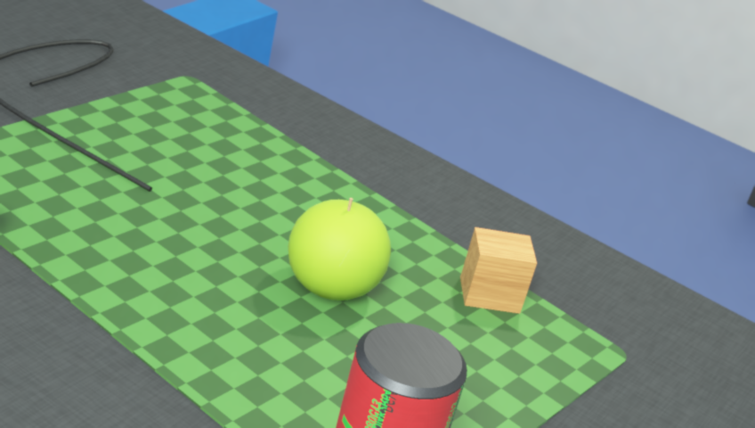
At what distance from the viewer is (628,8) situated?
3.292 meters

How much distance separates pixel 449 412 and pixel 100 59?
2.068 ft

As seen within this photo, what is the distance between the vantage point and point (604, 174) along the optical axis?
9.695 ft

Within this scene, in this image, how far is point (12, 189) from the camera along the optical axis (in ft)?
3.242

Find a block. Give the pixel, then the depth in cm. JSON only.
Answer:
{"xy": [498, 270], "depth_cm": 96.7}

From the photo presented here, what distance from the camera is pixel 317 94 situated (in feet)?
4.077

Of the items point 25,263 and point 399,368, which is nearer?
point 399,368

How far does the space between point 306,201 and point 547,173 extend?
6.210ft

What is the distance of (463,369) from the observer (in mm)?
716

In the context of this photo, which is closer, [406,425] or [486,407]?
[406,425]

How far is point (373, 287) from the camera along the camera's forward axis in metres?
0.941

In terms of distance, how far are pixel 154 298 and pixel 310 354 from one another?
0.402 feet

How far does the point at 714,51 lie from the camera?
320.1 centimetres

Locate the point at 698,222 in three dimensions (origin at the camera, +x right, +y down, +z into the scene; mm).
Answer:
(736, 19, 2852)

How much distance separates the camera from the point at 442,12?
3591mm

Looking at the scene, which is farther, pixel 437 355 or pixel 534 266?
pixel 534 266

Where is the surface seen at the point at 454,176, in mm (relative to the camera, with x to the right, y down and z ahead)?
(72, -35, 1160)

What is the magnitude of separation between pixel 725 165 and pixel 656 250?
1.778ft
